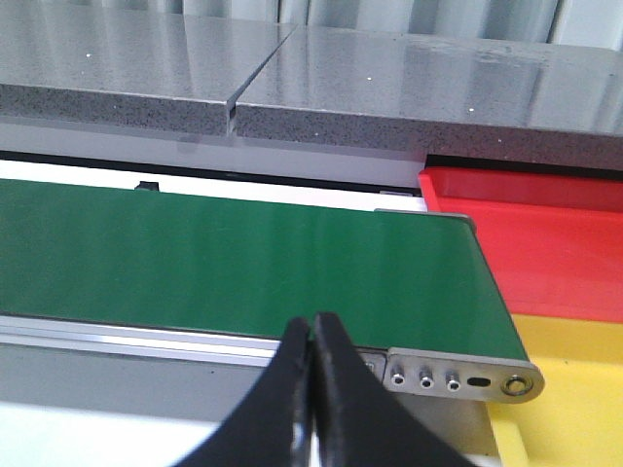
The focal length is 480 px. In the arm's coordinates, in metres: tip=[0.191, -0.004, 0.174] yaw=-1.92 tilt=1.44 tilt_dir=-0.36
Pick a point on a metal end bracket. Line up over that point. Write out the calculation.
Metal end bracket: pixel (463, 378)
Where the gripper would land: below the image
Offset right in the image ≈ 0.081 m
Offset up in the image ≈ 0.094 m
Image right, in the arm's axes = (cos(yaw), sin(yaw)) = (cos(-1.92), sin(-1.92)) = (-0.342, -0.940)
Image up, in the arm's axes = (-sin(yaw), cos(yaw)) = (0.940, -0.342)
Move = offset right × image right + offset up × image up = 0.081 × (-0.342, -0.940) + 0.094 × (0.940, -0.342) = (0.061, -0.108) m
New position = tip + move = (0.191, -0.004) + (0.061, -0.108) = (0.252, -0.112) m
Length of the move = √(0.061² + (-0.108)²) = 0.124 m
Lined up before the move (within 0.02 m)? 0.124 ≥ 0.02, so no
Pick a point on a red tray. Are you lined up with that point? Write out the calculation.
Red tray: pixel (527, 234)
Where the gripper would land: below the image
Offset right in the image ≈ 0.226 m
Offset up in the image ≈ 0.344 m
Image right, in the arm's axes = (cos(yaw), sin(yaw)) = (cos(-1.92), sin(-1.92)) = (-0.342, -0.940)
Image up, in the arm's axes = (-sin(yaw), cos(yaw)) = (0.940, -0.342)
Move = offset right × image right + offset up × image up = 0.226 × (-0.342, -0.940) + 0.344 × (0.940, -0.342) = (0.246, -0.330) m
New position = tip + move = (0.191, -0.004) + (0.246, -0.330) = (0.437, -0.334) m
Length of the move = √(0.246² + (-0.330)²) = 0.412 m
Lined up (within 0.02 m)? 0.412 ≥ 0.02, so no
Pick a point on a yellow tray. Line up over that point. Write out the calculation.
Yellow tray: pixel (574, 388)
Where the gripper would land: below the image
Offset right in the image ≈ 0.180 m
Offset up in the image ≈ 0.144 m
Image right, in the arm's axes = (cos(yaw), sin(yaw)) = (cos(-1.92), sin(-1.92)) = (-0.342, -0.940)
Image up, in the arm's axes = (-sin(yaw), cos(yaw)) = (0.940, -0.342)
Move = offset right × image right + offset up × image up = 0.180 × (-0.342, -0.940) + 0.144 × (0.940, -0.342) = (0.074, -0.218) m
New position = tip + move = (0.191, -0.004) + (0.074, -0.218) = (0.265, -0.222) m
Length of the move = √(0.074² + (-0.218)²) = 0.230 m
Lined up before the move (within 0.02 m)? 0.230 ≥ 0.02, so no
